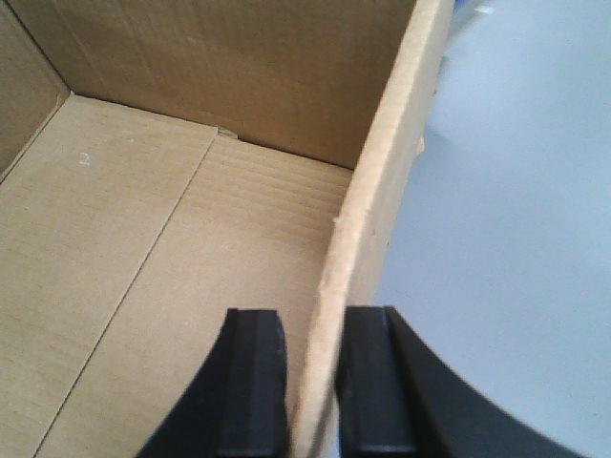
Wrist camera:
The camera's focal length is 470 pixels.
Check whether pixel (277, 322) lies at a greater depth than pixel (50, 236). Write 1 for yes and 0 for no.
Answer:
0
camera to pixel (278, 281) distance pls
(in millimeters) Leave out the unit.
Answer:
300
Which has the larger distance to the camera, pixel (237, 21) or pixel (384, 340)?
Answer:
pixel (237, 21)
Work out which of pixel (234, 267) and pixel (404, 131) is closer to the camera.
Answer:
pixel (404, 131)
